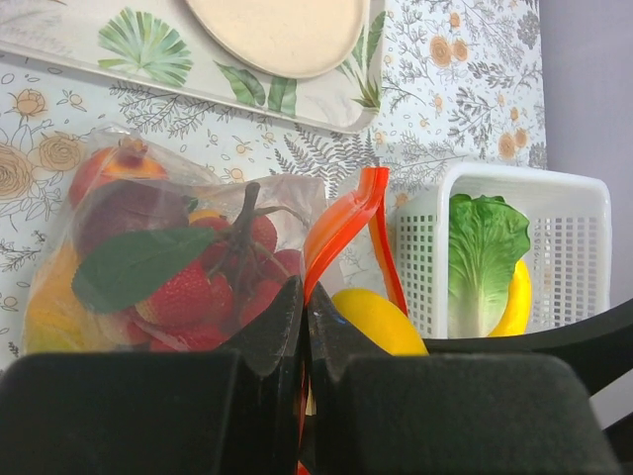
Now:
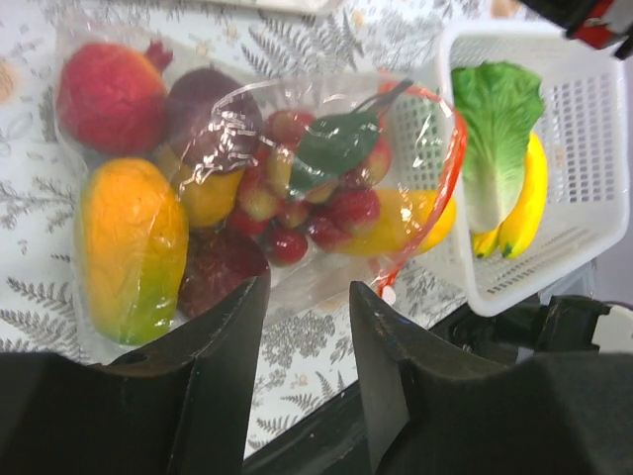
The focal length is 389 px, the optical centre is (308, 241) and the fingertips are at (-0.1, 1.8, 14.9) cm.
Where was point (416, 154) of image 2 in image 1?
[412, 264]
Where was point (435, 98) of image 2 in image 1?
[434, 221]
